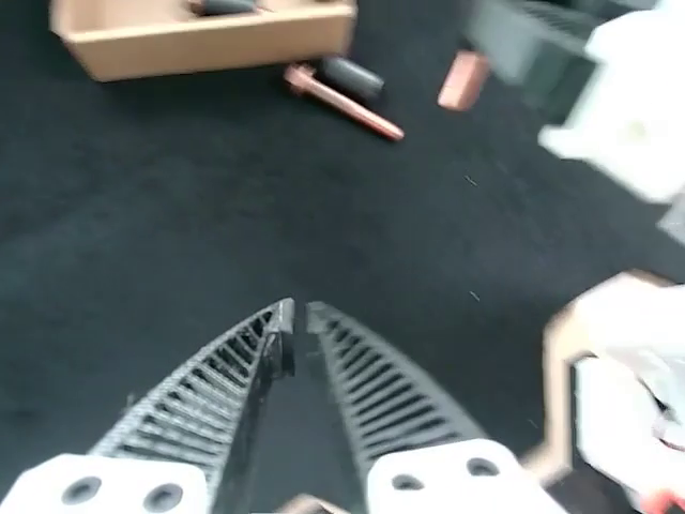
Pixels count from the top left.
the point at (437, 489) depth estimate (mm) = 72
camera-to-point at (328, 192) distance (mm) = 286
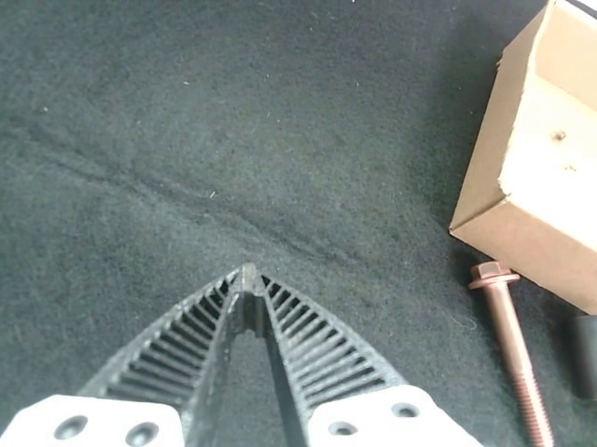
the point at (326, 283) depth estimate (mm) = 164
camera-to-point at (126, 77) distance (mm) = 180
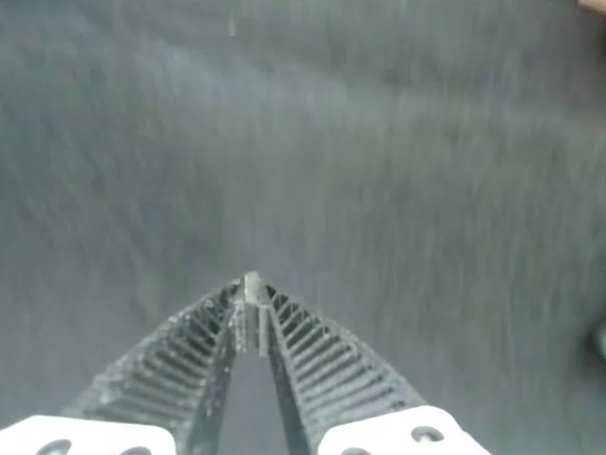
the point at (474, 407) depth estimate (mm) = 147
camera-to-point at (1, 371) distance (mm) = 141
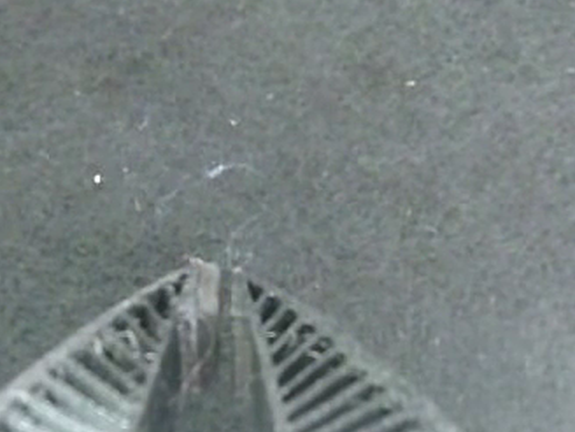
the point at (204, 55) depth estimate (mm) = 144
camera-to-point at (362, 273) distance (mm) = 140
